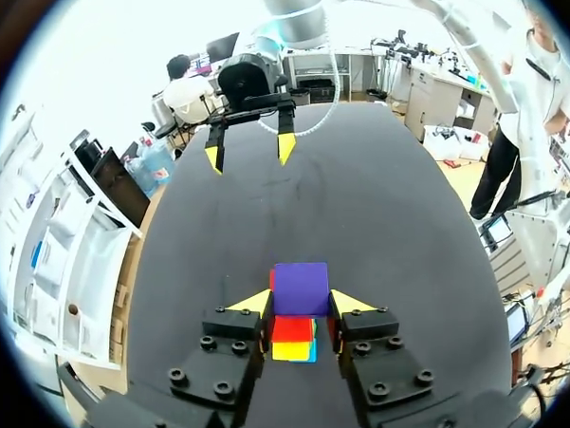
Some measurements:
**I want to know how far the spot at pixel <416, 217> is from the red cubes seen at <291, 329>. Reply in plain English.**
Going straight from the spot at pixel <416, 217> to the red cubes seen at <291, 329> covers 28.4 centimeters.

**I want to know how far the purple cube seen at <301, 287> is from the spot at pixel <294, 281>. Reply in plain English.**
Going straight from the purple cube seen at <301, 287> to the spot at pixel <294, 281> covers 0.5 centimeters.

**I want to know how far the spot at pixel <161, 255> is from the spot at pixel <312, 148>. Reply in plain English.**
Going straight from the spot at pixel <161, 255> to the spot at pixel <312, 148> covers 40.4 centimeters.

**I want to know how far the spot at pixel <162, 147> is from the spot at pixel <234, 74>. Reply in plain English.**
Going straight from the spot at pixel <162, 147> to the spot at pixel <234, 74> covers 187.1 centimeters.

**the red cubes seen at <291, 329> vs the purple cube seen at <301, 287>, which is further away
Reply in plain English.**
Comparing the red cubes seen at <291, 329> with the purple cube seen at <301, 287>, the object at greater depth is the red cubes.

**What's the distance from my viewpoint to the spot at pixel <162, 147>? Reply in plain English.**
The range from the camera to the spot at pixel <162, 147> is 162.3 centimeters.

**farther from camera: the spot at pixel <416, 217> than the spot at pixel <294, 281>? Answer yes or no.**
yes

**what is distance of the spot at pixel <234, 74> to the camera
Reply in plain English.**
The spot at pixel <234, 74> has a depth from the camera of 21.5 centimeters.

